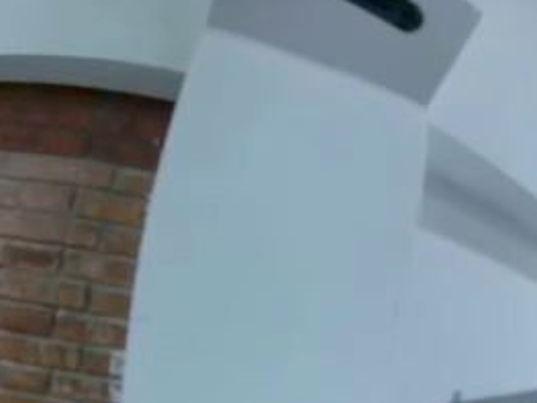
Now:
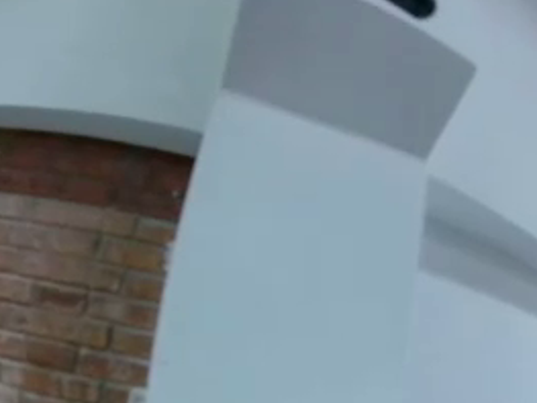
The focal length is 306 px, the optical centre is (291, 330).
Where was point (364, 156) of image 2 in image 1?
[361, 99]
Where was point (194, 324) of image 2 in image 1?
[175, 275]
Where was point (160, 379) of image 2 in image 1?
[138, 338]
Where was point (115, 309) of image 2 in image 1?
[92, 267]
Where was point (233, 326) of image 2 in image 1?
[218, 277]
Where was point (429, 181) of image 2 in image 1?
[430, 131]
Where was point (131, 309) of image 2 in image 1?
[109, 266]
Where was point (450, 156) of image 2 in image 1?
[451, 104]
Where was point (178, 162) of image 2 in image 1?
[157, 107]
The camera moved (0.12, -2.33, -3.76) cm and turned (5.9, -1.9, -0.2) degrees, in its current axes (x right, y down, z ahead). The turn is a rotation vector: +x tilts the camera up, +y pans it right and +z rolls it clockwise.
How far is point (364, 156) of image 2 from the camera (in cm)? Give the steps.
Match in image 1: (361, 99)
Lens distortion: too large to triangulate
Depth by eye ≈ 50.0 cm
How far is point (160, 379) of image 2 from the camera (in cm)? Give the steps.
Match in image 1: (138, 338)
Lens distortion: too large to triangulate
Depth by eye ≈ 42.4 cm
